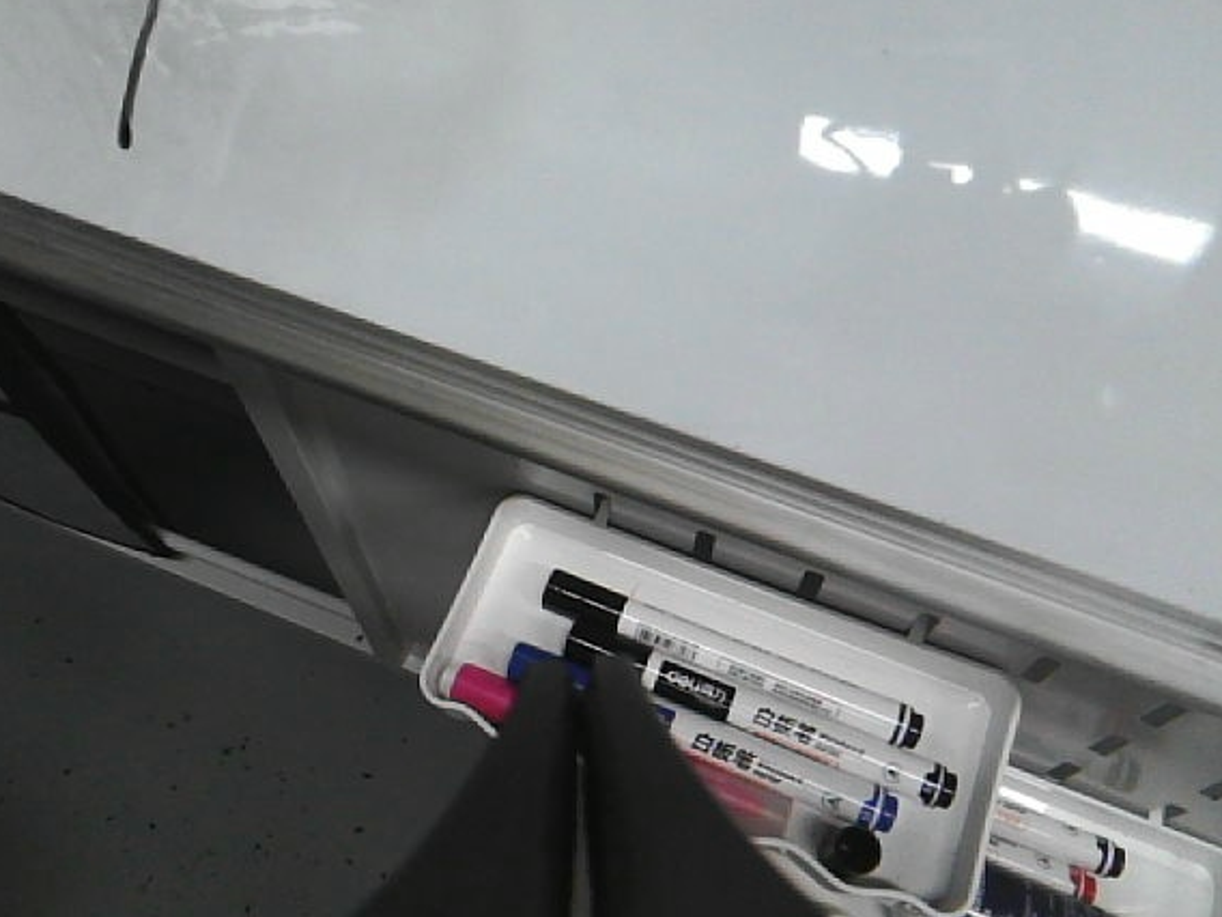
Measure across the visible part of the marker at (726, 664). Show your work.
Physical span ≈ 14.5 cm
Opposite edges: (542, 593), (919, 739)
Span in pixels = √((919 - 542)² + (739 - 593)²) = 404 px
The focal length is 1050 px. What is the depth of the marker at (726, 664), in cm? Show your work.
Depth = focal length · physical span / span in pixels = 1050 · 14.5 / 404 = 37.7 cm
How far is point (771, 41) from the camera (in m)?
0.219
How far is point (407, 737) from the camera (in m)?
1.048
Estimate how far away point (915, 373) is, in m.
0.231
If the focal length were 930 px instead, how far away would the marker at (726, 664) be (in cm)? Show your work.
Depth = focal length · physical span / span in pixels = 930 · 14.5 / 404 = 33.4 cm
